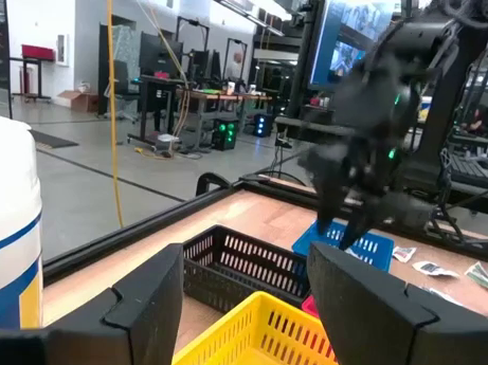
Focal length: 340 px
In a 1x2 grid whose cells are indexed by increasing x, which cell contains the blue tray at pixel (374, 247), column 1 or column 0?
Column 1
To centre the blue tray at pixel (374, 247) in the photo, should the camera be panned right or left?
Right
